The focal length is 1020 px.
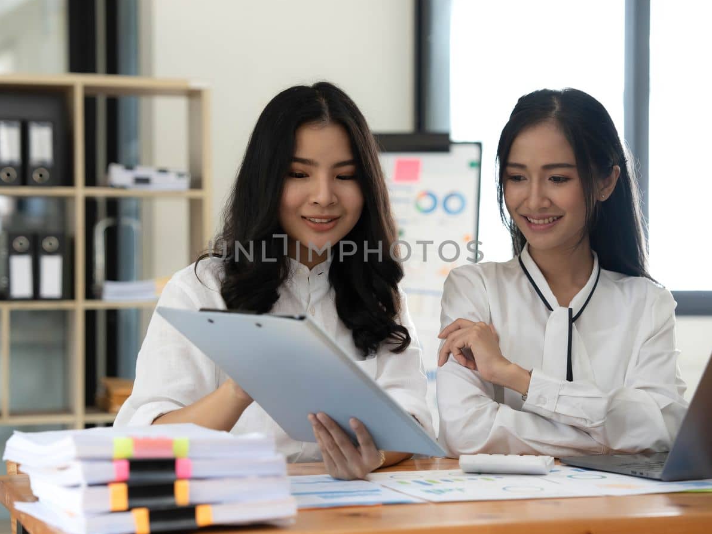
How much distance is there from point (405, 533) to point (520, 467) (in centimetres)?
43

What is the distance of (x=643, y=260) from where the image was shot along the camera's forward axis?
6.75ft

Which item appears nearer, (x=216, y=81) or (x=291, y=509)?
(x=291, y=509)

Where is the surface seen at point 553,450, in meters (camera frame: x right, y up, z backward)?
(0.34, -0.32, -1.77)

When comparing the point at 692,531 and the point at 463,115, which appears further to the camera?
the point at 463,115

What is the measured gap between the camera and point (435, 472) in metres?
1.49

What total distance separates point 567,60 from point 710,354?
2511mm

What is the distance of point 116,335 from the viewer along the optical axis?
4.68 m

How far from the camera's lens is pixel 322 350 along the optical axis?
1.14 meters

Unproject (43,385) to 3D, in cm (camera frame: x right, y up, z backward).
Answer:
(-138, -52, -450)

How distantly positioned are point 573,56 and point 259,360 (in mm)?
2633

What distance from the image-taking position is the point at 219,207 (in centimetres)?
424

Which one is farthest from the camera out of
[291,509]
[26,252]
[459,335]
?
[26,252]

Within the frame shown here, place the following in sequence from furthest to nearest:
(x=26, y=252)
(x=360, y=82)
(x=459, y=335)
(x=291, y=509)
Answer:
(x=360, y=82), (x=26, y=252), (x=459, y=335), (x=291, y=509)

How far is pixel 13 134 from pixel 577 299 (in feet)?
7.98

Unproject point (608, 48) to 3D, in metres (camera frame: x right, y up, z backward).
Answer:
(0.86, 0.75, -3.49)

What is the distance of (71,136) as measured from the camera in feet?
12.8

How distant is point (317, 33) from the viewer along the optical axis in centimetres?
437

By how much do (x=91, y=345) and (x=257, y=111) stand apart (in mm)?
1388

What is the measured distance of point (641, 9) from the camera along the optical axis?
3335 millimetres

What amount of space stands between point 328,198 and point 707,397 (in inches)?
28.4

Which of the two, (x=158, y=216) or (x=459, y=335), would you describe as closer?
(x=459, y=335)

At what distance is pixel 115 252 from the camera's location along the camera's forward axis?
4768mm
